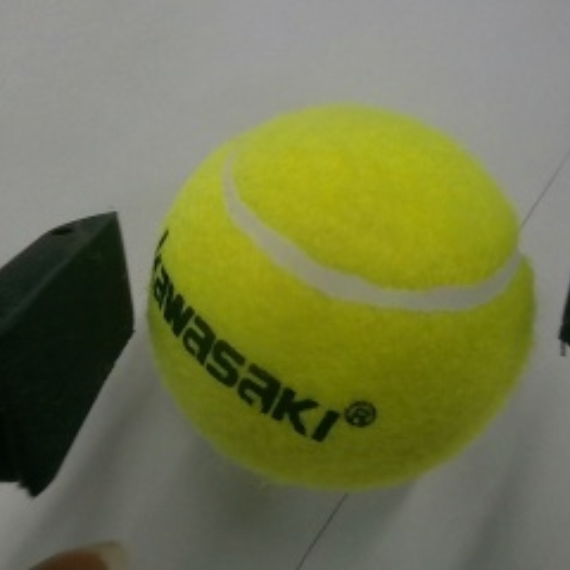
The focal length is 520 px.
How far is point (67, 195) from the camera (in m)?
0.12
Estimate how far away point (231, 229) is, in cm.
6.7
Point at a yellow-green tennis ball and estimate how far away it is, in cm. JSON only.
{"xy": [343, 286], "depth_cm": 6.3}
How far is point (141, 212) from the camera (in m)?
0.12
